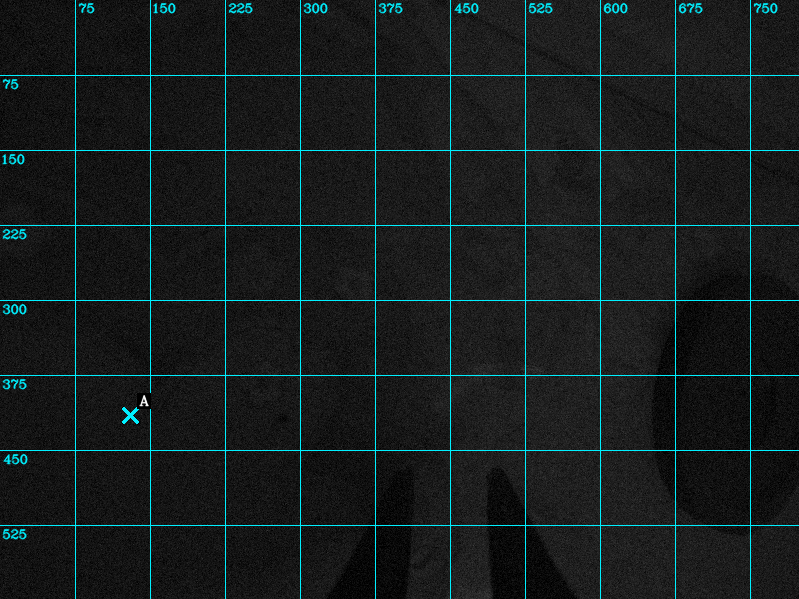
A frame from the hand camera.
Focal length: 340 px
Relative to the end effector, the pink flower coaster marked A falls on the left.
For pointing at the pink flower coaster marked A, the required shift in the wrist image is up.
